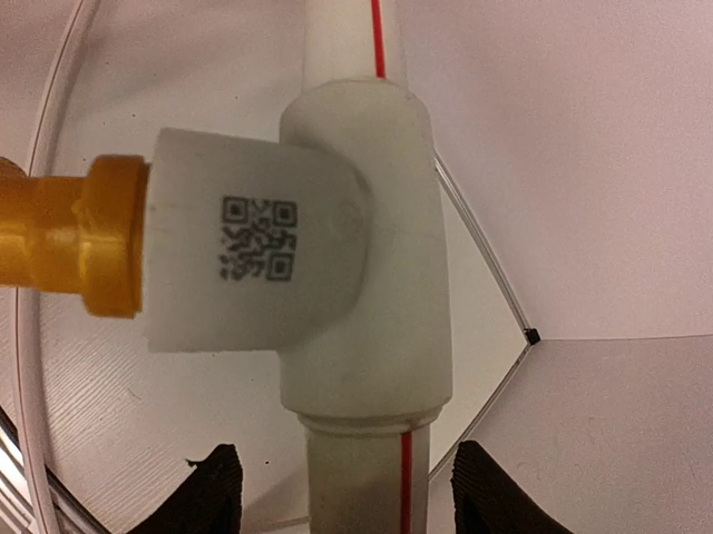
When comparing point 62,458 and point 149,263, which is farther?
point 62,458

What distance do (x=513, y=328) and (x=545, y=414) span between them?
187 millimetres

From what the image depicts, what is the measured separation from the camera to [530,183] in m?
0.56

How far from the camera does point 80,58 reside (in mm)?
368

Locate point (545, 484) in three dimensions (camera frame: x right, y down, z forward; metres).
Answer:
(0.274, 0.301, 0.428)

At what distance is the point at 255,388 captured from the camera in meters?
0.44

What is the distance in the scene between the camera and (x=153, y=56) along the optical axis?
421 mm

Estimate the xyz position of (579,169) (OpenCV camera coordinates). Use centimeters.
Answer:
(33.8, -14.4, 47.9)

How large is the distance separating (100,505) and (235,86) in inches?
22.25

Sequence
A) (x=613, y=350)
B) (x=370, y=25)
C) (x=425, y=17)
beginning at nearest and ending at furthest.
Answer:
1. (x=370, y=25)
2. (x=425, y=17)
3. (x=613, y=350)

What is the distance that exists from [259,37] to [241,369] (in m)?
0.48

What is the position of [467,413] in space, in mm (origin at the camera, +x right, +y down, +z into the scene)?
(201, 246, 599)

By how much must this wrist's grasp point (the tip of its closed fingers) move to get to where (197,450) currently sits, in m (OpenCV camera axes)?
(-0.178, 0.162, 0.298)

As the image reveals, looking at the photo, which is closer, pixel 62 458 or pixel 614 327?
pixel 62 458

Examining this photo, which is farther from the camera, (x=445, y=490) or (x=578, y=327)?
(x=578, y=327)

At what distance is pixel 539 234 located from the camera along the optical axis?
1.953 ft

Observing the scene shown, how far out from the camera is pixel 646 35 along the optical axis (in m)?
0.30

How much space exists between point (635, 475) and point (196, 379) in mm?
558

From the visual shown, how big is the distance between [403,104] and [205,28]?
552mm

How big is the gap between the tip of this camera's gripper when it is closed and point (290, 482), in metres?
0.42

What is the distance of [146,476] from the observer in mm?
356

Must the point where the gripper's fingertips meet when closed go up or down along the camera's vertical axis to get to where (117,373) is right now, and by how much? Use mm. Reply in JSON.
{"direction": "down", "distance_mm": 65}

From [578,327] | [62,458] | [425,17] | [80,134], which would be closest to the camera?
[62,458]

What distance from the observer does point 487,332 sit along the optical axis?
25.37 inches

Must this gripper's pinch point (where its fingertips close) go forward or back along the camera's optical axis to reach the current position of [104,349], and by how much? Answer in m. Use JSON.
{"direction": "forward", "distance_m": 0.265}

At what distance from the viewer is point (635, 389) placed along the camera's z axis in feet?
1.49

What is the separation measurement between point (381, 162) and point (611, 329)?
2.306 feet
